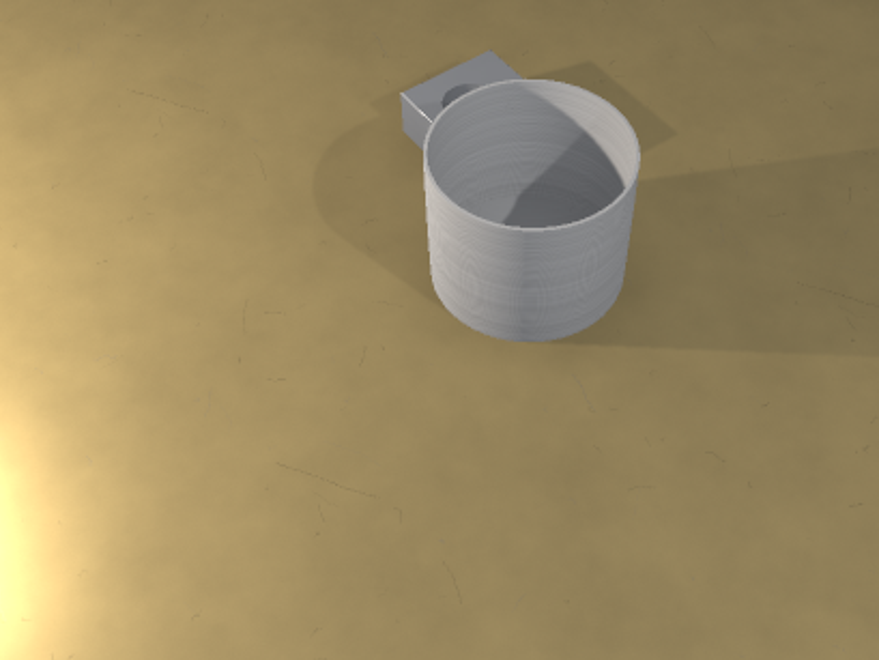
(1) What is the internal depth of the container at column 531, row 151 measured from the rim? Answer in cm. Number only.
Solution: 10.7
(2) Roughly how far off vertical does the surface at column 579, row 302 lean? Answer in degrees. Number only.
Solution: 1
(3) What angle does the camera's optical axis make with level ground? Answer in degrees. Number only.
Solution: 51
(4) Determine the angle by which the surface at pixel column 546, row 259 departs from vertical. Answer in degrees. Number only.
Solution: 0
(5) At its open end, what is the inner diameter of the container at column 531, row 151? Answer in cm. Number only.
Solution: 13.4
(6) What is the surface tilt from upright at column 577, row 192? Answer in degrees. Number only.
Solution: 1
